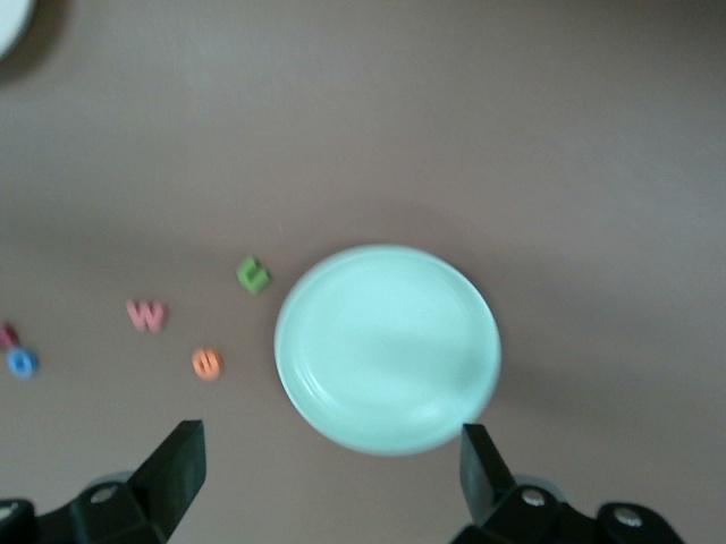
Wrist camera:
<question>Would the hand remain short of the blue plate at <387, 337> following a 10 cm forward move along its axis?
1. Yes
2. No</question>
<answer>1.</answer>
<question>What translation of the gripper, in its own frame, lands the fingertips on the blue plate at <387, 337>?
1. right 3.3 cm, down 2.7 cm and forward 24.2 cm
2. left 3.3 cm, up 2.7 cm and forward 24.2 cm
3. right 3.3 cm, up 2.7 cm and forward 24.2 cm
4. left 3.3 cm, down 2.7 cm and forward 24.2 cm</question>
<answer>1.</answer>
